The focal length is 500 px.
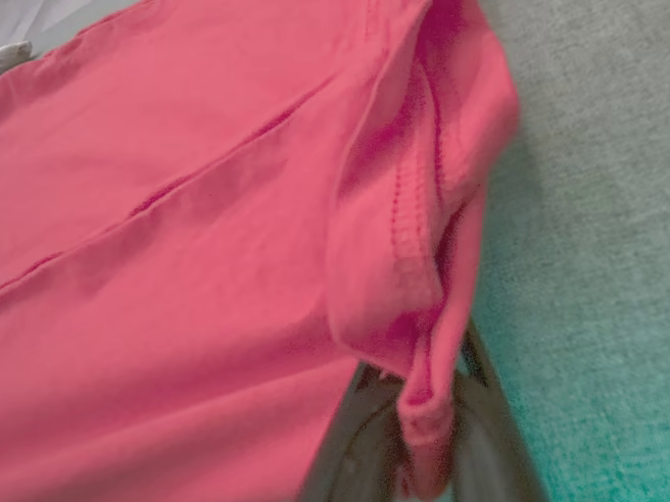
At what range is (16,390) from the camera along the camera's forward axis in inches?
5.74

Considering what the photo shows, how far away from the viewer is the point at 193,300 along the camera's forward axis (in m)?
0.131

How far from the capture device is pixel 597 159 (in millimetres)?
104

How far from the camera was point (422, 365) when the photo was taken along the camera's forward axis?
7.8 cm

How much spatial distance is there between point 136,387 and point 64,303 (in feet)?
0.152

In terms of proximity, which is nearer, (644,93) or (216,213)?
(644,93)

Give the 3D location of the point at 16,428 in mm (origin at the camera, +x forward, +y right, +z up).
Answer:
(142, -83, -47)

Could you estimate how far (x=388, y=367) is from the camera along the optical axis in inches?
3.18

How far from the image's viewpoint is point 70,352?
144mm

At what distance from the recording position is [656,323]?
0.279 ft

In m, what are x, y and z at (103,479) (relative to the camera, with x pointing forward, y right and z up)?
(0.124, -0.054, -0.054)

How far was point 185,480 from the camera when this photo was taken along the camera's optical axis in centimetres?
11.7

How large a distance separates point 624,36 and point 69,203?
177mm

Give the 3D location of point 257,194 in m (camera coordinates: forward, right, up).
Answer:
(0.141, -0.020, 0.015)

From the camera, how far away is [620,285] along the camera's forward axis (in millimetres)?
91

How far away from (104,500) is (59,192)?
11.2 cm

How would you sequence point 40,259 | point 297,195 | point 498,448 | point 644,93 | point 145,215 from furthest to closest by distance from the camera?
point 40,259 → point 145,215 → point 297,195 → point 644,93 → point 498,448

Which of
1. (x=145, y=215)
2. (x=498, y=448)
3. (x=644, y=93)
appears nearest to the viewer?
(x=498, y=448)

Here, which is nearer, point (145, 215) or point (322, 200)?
point (322, 200)

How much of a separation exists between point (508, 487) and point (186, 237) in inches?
4.49

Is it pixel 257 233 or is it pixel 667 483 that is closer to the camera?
pixel 667 483

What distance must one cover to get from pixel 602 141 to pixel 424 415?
0.076 metres

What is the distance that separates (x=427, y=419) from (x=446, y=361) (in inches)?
0.39
